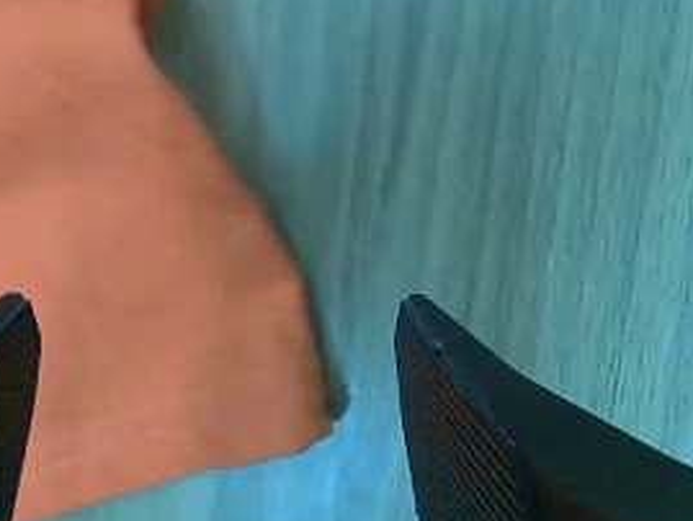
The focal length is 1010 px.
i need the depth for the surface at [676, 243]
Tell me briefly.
It's 18.7 cm away.
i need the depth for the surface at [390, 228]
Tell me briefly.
It's 19.7 cm away.
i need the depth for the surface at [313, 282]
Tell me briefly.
It's 20.2 cm away.
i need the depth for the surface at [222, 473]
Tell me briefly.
It's 21.4 cm away.
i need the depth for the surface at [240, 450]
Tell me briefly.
It's 21.2 cm away.
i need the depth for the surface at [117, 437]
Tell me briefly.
It's 21.7 cm away.
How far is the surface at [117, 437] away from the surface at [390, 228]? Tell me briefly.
That's roughly 7.6 cm.
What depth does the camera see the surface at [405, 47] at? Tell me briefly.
I'd say 18.9 cm.
